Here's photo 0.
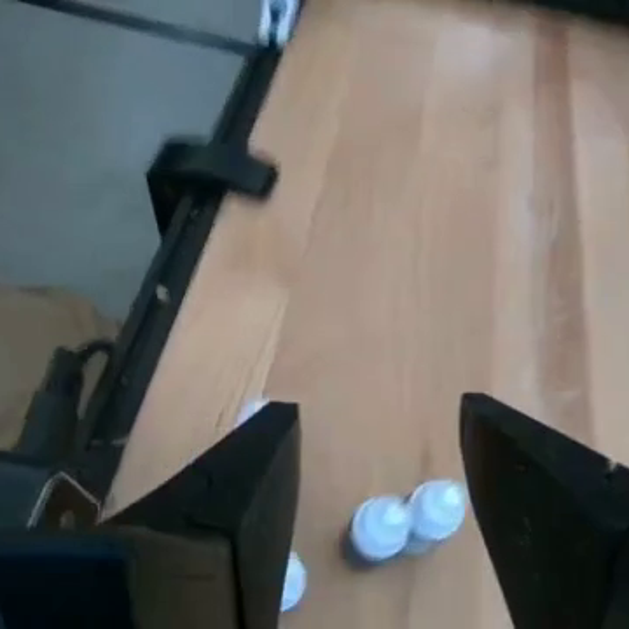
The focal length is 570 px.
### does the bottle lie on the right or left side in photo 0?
right

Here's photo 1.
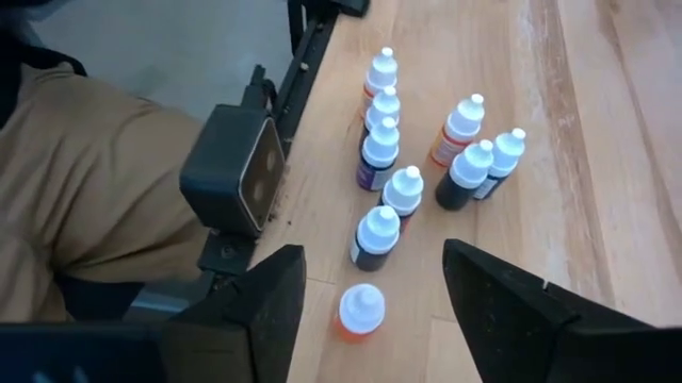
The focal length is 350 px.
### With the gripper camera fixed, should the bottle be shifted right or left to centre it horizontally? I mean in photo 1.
left

